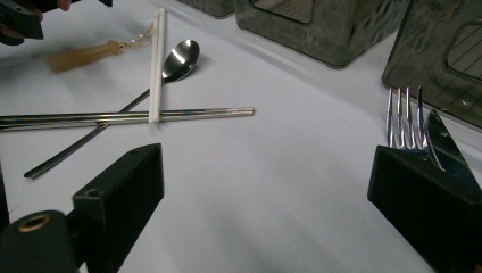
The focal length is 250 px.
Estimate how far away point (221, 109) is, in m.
0.203
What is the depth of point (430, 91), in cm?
17.1
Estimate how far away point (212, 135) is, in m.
0.190
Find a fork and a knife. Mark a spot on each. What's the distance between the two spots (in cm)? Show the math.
Fork: at (407, 135), depth: about 16.2 cm
Knife: at (447, 154), depth: about 14.7 cm
Offset across the image: about 1.8 cm
Depth offset = 16.2 - 14.7 = 1.5 cm
Distance = sqrt(offset across the image^2 + depth offset^2) = sqrt(1.8^2 + 1.5^2) = 2.3 cm
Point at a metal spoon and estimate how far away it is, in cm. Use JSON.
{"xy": [181, 59], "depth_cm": 24.1}
